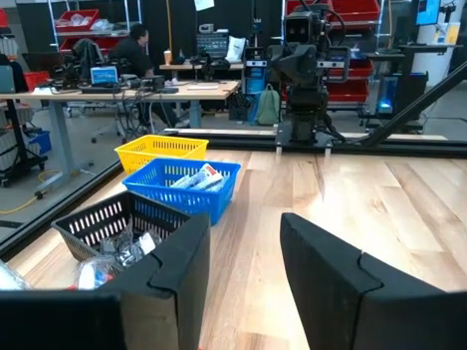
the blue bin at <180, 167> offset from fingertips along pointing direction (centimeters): 43
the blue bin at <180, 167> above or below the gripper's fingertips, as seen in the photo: above
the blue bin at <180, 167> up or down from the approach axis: down
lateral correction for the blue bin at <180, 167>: left
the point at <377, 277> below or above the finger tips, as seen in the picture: below
